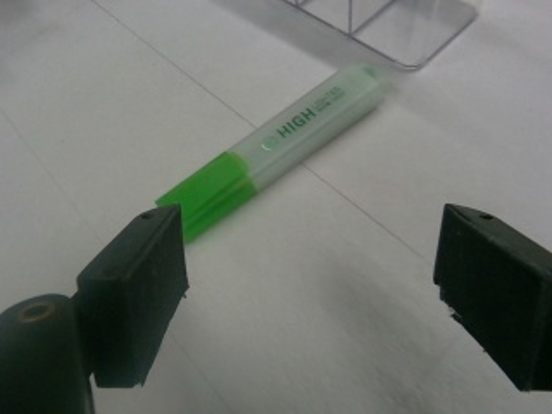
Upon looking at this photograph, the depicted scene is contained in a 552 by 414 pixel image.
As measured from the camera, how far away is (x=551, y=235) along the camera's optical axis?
14.4 cm

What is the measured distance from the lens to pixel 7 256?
0.584ft

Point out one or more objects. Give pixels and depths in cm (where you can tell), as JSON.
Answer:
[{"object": "highlighter", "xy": [280, 150], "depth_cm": 16.4}, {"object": "clear organizer", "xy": [395, 26]}]

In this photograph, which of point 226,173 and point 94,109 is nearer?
point 226,173

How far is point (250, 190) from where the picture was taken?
163mm

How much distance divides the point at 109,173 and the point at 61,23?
0.468 feet

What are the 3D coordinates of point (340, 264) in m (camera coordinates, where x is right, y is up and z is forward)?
(0.026, -0.023, 0.151)

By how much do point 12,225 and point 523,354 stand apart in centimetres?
21.3

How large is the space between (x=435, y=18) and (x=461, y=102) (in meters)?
0.06

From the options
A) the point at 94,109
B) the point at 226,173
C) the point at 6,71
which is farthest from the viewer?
the point at 6,71

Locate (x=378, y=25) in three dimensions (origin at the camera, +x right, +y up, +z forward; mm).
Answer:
(57, 102, 208)

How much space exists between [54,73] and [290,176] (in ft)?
0.56

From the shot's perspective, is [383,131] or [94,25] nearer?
[383,131]

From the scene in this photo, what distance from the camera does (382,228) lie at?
0.510 ft

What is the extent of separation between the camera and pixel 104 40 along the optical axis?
0.24 metres

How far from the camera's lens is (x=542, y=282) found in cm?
6.6

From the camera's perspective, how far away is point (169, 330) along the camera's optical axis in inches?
5.92

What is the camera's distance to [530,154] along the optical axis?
16.1 centimetres
